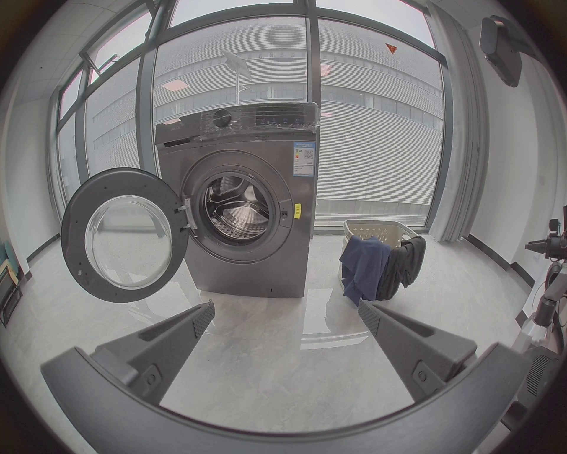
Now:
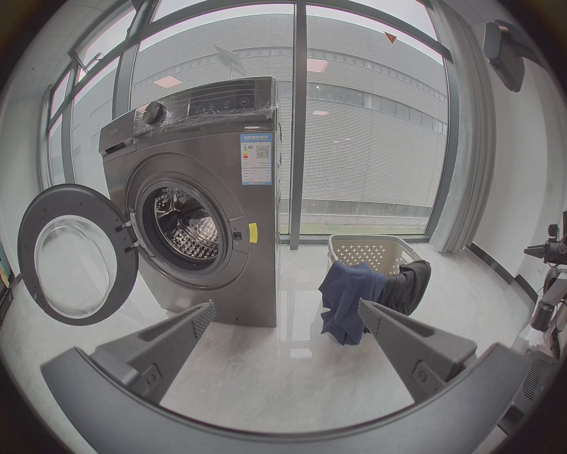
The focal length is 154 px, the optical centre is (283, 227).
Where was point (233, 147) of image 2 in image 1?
[288, 150]
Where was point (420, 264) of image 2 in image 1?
[417, 238]
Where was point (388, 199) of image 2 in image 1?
[390, 194]
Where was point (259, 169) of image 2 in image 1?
[305, 166]
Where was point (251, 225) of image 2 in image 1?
[296, 205]
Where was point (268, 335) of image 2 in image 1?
[297, 304]
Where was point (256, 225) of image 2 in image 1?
[300, 205]
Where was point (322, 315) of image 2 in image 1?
[343, 281]
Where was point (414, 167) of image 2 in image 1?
[413, 165]
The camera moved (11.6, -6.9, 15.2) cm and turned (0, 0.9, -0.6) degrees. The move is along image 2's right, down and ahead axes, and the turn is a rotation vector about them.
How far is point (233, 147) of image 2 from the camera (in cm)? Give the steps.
Same point in image 1: (288, 150)
Lens distortion: too large to triangulate
Estimated depth ≈ 29.3 cm
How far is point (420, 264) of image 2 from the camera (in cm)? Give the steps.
Same point in image 1: (417, 238)
Lens distortion: too large to triangulate
Estimated depth ≈ 42.0 cm
